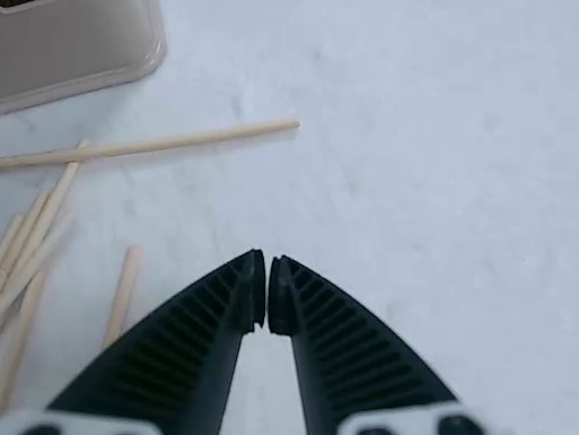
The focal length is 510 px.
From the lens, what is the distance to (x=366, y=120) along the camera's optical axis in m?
0.227

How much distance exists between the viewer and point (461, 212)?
207mm

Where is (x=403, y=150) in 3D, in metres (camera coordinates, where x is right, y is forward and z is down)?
(0.050, 0.220, -0.029)

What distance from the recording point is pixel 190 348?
3.89 inches

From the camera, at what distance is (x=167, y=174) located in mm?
229

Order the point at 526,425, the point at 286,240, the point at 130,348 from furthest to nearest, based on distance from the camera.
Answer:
the point at 286,240
the point at 526,425
the point at 130,348

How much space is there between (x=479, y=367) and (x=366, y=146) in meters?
0.100

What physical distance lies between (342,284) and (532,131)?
0.105 m

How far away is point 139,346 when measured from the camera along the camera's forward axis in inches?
3.87

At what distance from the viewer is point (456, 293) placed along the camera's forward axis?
196 mm

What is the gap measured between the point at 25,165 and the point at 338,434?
8.49 inches

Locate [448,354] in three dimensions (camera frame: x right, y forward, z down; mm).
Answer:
(59, 189, 50)

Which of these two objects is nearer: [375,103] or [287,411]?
[287,411]

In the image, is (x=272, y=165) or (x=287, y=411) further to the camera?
(x=272, y=165)

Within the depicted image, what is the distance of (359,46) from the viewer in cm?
24.2

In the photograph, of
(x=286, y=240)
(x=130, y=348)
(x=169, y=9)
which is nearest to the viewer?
(x=130, y=348)

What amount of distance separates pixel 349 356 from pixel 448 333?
0.107m

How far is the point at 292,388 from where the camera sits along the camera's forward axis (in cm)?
19.1

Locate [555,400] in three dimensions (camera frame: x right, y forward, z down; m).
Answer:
(0.093, 0.179, 0.064)

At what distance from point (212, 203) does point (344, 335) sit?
12.9 centimetres

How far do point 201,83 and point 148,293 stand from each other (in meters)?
0.103

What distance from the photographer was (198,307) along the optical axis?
0.369ft

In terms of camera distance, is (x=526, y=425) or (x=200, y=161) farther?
(x=200, y=161)
